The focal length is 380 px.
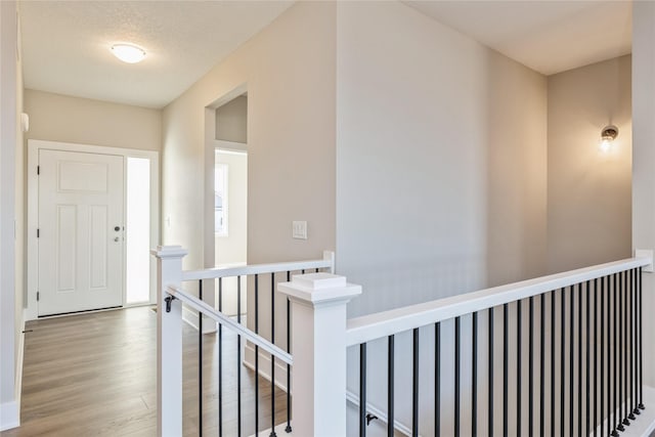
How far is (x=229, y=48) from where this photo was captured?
3264 millimetres

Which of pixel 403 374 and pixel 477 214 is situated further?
pixel 477 214

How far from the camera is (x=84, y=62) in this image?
3592mm

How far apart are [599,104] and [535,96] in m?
0.56

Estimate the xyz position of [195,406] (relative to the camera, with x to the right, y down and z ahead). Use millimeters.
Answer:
(-832, 1191, 2379)

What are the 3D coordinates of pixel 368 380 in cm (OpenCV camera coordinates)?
(27, 105, 244)

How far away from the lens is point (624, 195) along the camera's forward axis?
11.3 ft

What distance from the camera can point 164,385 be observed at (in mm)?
1651

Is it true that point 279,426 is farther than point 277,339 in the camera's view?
No

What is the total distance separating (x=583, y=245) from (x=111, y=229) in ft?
17.6

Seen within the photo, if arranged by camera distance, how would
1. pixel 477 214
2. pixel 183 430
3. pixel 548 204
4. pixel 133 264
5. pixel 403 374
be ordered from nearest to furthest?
1. pixel 183 430
2. pixel 403 374
3. pixel 477 214
4. pixel 548 204
5. pixel 133 264

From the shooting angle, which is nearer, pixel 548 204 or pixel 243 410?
pixel 243 410

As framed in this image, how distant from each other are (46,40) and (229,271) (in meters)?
2.80

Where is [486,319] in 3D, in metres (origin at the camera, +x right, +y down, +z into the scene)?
(1.36, 0.87, 3.21)

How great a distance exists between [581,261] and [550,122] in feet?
4.80

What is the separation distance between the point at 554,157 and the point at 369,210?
2.62 meters

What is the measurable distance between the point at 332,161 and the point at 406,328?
4.99ft

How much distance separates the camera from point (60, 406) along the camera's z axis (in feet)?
7.76

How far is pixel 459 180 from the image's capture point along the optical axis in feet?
9.94

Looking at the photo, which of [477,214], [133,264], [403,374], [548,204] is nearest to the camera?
[403,374]

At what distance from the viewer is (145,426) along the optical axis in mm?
2160

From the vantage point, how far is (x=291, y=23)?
105 inches

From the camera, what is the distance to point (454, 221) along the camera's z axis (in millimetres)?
2988
